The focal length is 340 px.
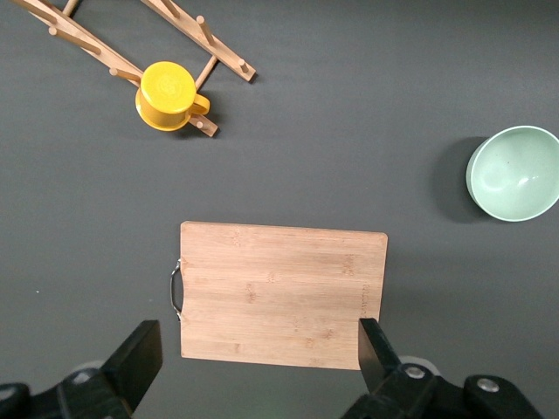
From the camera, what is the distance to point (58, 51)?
1.700ft

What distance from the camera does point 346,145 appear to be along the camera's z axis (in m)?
0.529

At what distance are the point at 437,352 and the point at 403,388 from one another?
1.860ft

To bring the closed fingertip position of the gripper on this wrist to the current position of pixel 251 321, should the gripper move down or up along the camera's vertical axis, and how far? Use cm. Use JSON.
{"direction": "down", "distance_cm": 12.1}

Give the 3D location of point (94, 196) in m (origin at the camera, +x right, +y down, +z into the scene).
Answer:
(-0.309, -0.027, 0.554)

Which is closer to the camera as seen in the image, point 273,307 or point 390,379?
point 390,379

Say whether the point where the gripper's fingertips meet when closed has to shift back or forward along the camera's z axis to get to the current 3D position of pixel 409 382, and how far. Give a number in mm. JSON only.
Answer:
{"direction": "back", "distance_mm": 64}

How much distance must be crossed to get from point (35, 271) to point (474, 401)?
2.246 feet

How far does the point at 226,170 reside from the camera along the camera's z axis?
0.541m

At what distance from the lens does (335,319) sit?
56.4 cm

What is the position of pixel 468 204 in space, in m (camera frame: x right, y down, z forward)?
(0.298, -0.014, 0.537)

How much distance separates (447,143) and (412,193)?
0.092 metres

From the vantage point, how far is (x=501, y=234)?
1.780 ft

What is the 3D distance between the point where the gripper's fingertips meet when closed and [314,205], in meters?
0.393

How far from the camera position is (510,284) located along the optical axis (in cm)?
55.6

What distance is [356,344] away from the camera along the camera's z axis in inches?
22.49

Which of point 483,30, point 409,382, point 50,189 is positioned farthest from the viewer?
point 50,189

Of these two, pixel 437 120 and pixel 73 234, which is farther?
pixel 73 234

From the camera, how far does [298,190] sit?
54.2 centimetres

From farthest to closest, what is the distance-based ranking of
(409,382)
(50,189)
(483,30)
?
(50,189) → (483,30) → (409,382)

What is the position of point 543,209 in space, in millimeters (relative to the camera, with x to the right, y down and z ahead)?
(380, -5, 488)

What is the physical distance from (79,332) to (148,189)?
290 mm

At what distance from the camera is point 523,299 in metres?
0.559

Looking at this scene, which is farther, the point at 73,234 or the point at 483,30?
the point at 73,234

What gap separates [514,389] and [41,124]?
660 mm

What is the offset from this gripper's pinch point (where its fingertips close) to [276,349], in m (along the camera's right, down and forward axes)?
(0.000, 0.172, 0.415)

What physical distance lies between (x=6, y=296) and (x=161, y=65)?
19.64 inches
